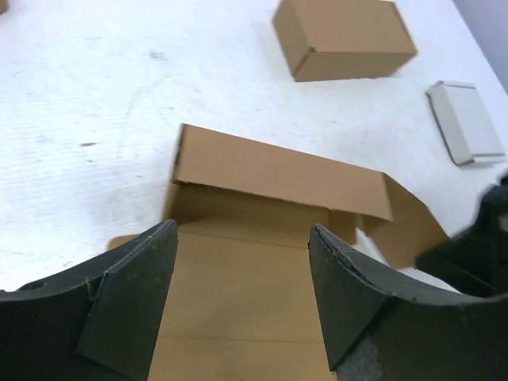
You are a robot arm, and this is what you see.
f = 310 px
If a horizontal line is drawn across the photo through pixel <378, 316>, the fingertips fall above it.
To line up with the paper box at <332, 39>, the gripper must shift right.
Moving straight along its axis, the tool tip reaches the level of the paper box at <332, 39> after 12.0 in.
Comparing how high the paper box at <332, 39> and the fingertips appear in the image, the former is higher.
